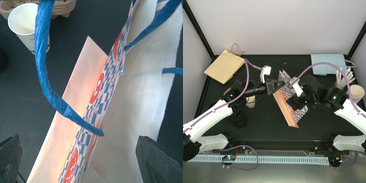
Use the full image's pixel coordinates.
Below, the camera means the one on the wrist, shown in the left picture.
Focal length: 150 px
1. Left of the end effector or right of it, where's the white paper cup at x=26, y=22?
left
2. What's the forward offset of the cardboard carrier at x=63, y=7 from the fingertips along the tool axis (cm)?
about 38.7 centimeters
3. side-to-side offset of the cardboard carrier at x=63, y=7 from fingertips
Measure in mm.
left: 41 millimeters
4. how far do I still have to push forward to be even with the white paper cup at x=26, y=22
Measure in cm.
about 34.0 centimeters
